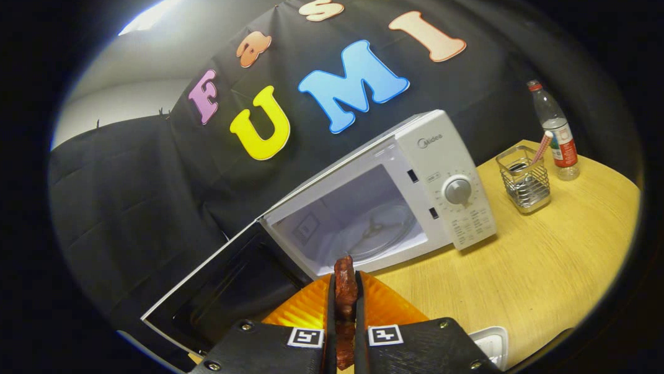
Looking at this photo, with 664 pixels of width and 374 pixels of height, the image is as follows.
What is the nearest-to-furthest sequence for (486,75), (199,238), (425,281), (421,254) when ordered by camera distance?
1. (425,281)
2. (421,254)
3. (486,75)
4. (199,238)

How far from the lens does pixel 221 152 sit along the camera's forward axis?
90.7 centimetres

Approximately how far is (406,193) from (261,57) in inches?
36.57

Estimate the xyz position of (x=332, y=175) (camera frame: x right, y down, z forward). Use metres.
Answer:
(0.001, -0.020, 0.304)

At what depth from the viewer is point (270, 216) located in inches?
14.67

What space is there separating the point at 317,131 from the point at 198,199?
792mm

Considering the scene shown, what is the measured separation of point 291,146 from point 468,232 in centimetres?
70.2

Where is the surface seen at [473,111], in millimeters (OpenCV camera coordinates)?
(434, -278, 479)

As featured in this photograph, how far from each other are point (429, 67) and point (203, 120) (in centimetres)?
109.5

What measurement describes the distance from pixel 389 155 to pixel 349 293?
0.702ft

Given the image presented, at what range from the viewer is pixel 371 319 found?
0.076 meters

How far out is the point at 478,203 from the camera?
23.5 cm

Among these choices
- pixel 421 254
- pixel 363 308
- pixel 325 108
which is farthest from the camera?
pixel 325 108

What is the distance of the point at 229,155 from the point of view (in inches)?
35.27

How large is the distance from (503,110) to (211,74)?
1357 mm

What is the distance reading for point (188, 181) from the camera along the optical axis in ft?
3.137

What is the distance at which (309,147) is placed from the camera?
0.763 m

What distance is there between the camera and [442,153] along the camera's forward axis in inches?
8.95

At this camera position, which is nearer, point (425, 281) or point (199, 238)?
point (425, 281)

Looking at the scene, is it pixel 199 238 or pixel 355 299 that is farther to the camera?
pixel 199 238

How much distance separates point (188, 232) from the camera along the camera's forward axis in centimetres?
82.3

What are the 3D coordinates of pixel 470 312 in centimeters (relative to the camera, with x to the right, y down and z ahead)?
(16.8, 17.8, 15.8)
